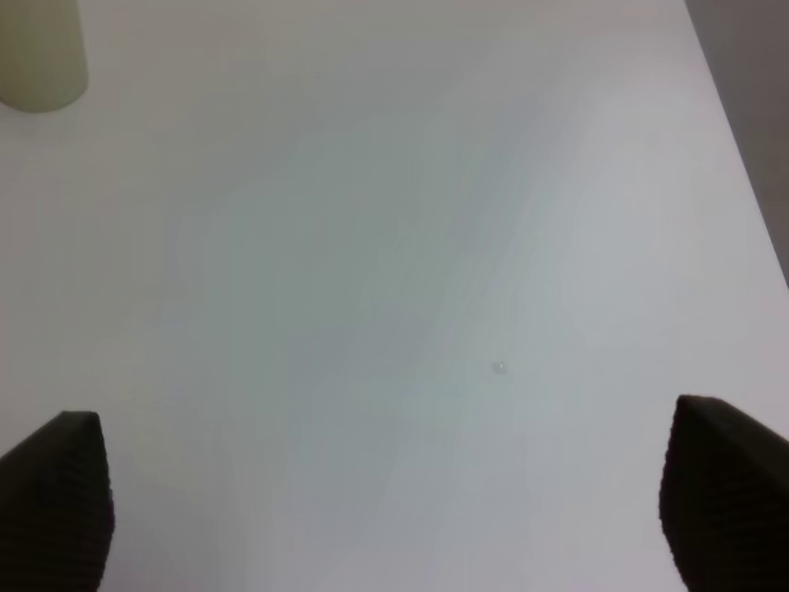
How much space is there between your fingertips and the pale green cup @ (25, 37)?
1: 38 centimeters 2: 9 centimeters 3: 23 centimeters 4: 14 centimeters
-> 1
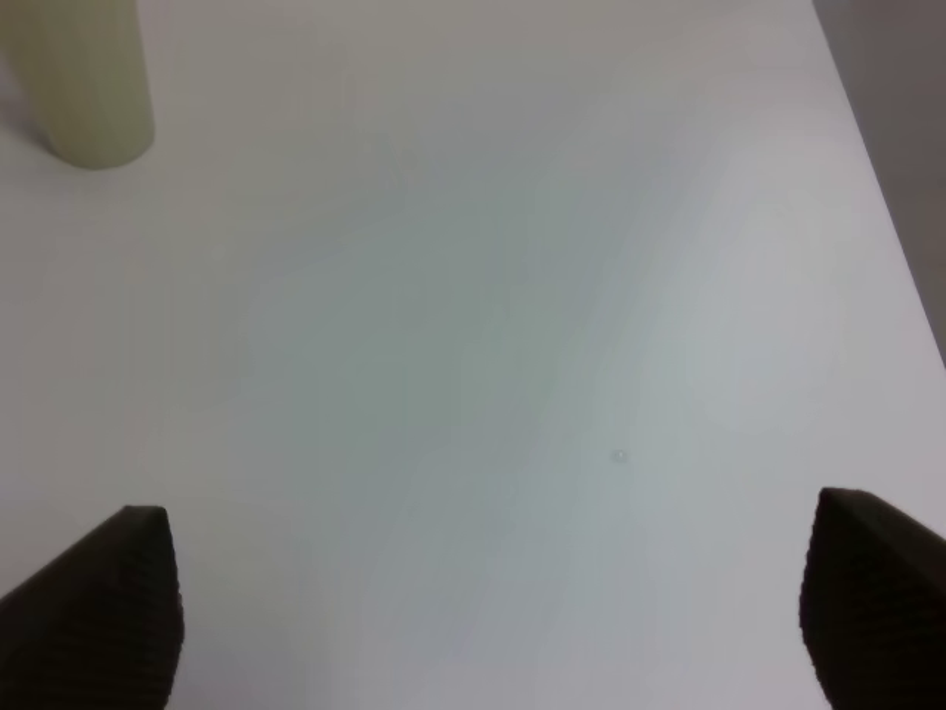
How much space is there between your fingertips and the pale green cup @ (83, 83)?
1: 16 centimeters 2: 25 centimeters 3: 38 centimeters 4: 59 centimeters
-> 3
